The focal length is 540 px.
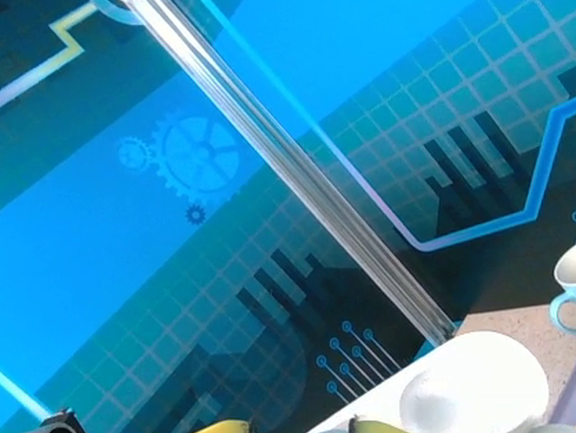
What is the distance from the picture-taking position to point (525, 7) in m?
0.533

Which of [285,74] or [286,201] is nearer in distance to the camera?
[285,74]

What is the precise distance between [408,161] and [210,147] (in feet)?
0.982

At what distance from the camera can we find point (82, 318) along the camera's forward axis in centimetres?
68.8

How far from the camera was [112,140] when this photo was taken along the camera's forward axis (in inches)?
30.35

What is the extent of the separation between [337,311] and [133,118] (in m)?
0.431

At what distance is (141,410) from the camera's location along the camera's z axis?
2.263 feet

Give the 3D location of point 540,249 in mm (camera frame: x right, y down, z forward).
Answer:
(334, 44, 707)

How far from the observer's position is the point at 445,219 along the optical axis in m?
0.781

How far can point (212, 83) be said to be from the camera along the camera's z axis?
846 millimetres

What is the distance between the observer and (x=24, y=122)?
72.1cm

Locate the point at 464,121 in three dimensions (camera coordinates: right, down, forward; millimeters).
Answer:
(213, -114, 657)

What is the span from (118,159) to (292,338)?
1.195 feet

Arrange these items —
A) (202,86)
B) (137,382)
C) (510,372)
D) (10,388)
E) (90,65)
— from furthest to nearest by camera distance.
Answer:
(202,86) > (90,65) > (137,382) > (10,388) > (510,372)

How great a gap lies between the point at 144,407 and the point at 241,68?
51.3cm

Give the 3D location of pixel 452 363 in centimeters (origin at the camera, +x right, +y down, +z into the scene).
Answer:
(3.3, 2.9, 10.5)

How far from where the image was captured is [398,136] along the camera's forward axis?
29.05 inches

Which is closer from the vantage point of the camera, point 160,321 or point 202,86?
point 160,321

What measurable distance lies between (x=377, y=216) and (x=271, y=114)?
23.5 cm

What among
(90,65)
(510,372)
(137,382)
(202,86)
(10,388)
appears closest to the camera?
(510,372)

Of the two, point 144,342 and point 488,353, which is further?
point 144,342

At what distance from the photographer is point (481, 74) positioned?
1.984 feet

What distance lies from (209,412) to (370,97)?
0.479 m
